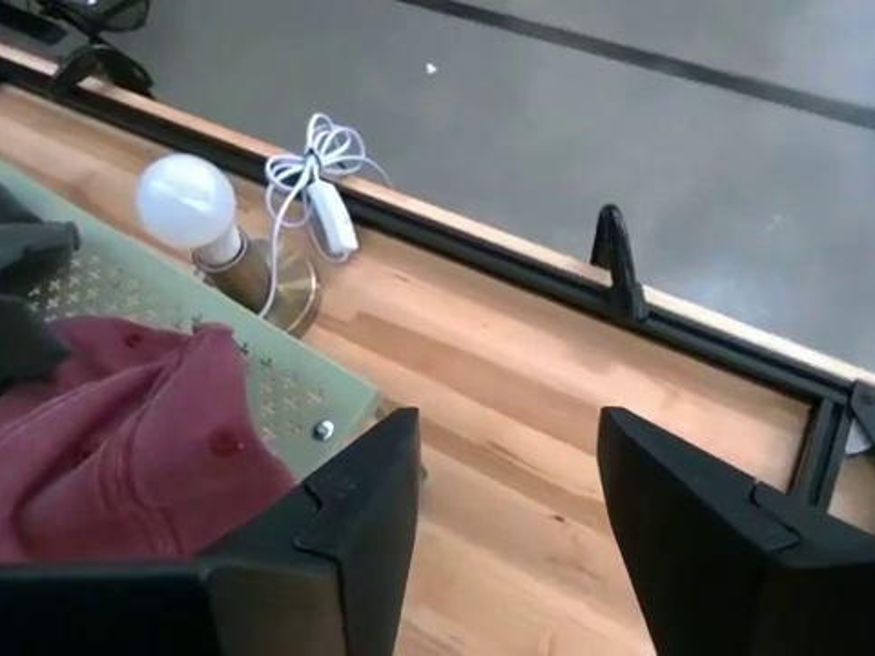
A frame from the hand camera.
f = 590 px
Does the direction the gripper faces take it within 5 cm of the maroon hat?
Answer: No
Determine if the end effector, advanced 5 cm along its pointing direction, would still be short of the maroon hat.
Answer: Yes
